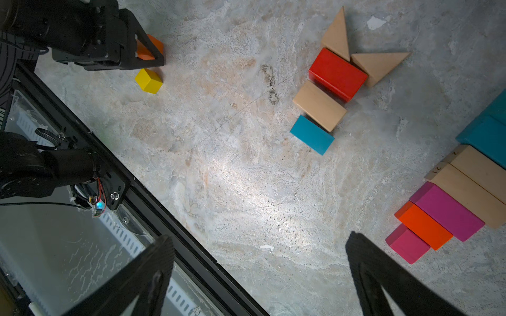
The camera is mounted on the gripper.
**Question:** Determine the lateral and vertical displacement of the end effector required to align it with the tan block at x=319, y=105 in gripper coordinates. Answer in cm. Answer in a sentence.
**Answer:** In gripper coordinates, pointing the fingers straight at the tan block at x=319, y=105 calls for a shift of 7.3 centimeters to the right and 4.3 centimeters up.

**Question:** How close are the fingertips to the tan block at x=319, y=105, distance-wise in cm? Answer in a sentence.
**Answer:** The straight-line distance between the gripper tips and the tan block at x=319, y=105 is 17.6 centimeters.

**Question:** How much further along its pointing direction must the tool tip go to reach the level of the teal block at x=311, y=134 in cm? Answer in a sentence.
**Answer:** Along the gripper's pointing direction, the teal block at x=311, y=134 lies ahead of the fingertips by 15.0 centimeters.

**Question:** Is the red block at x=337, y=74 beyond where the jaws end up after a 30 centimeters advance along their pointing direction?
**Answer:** No

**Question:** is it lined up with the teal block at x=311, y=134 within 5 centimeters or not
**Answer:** No

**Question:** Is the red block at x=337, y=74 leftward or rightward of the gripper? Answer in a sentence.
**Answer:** With respect to the fingers, the red block at x=337, y=74 is located on the right.

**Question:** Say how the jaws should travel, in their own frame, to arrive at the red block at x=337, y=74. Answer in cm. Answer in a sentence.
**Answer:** The TCP reaches the red block at x=337, y=74 after a tool-frame translation of 9.1 centimeters to the right, 7.5 centimeters up and 16.3 centimeters forward.

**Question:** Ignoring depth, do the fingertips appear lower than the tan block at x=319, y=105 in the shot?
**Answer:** Yes.

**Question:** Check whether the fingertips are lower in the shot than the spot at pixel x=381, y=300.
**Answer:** No.

